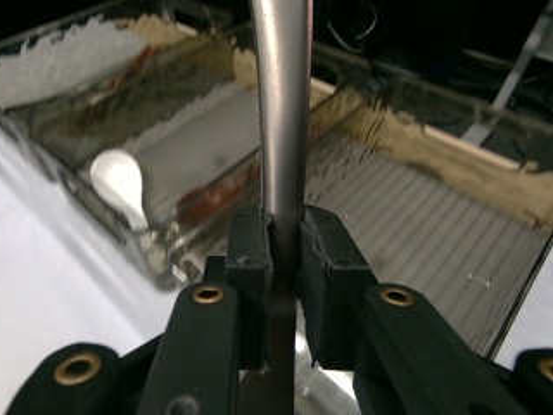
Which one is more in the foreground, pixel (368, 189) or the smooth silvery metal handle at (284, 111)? the smooth silvery metal handle at (284, 111)
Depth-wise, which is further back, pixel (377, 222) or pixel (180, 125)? pixel (180, 125)
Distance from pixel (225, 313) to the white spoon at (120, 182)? 29.6 cm
